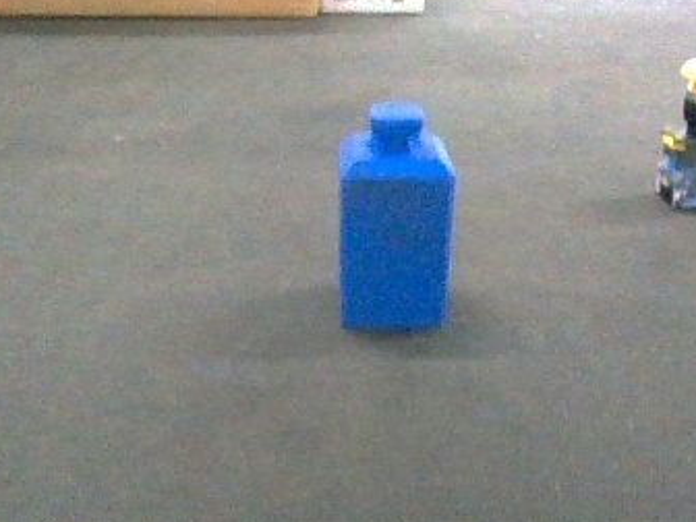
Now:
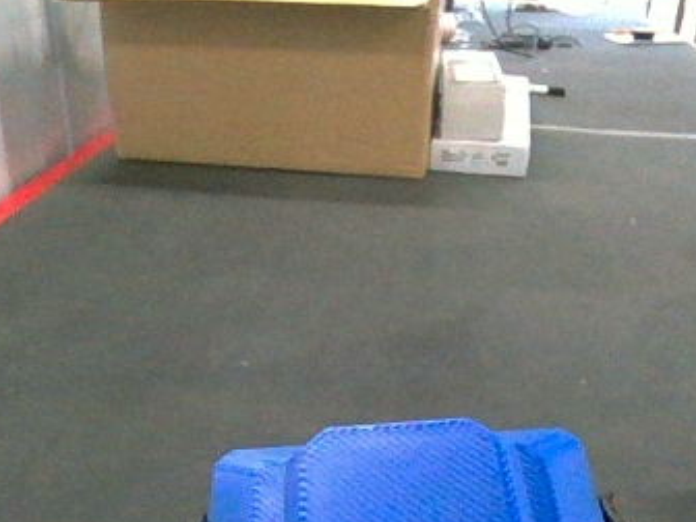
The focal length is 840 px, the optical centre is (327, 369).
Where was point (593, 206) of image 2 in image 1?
[495, 27]
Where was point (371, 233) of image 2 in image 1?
[261, 51]
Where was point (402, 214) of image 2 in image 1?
[294, 38]
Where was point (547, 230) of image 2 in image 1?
[449, 43]
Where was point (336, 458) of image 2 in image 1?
moved
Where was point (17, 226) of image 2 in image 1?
out of view
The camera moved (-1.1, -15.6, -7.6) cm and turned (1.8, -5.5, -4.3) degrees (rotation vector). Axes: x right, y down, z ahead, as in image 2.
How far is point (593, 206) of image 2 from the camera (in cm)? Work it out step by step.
In image 1: (495, 27)
Lens distortion: small
Without the rotation = (495, 27) rotated by (-1.8, 5.5, 4.3) degrees = (603, 66)
Disparity in y = 66 − 206 = -140 px
Pixels from centre = 66 − 369 = -303 px
Depth = (focal length × move down − pixels from centre × move ahead) / disparity = (840 × (-15.6) − (-303) × (-7.6)) / (-140) = (-13104 − 2302.8) / (-140) = -15406.8 / (-140) = 110.0 cm
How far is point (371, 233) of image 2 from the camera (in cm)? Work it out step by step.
In image 1: (261, 51)
Lens distortion: small
Without the rotation = (261, 51) rotated by (-1.8, 5.5, 4.3) degrees = (365, 80)
Disparity in y = 80 − 233 = -153 px
Pixels from centre = 80 − 369 = -289 px
Depth = (focal length × move down − pixels from centre × move ahead) / disparity = (840 × (-15.6) − (-289) × (-7.6)) / (-153) = (-13104 − 2196.4) / (-153) = -15300.4 / (-153) = 100.0 cm
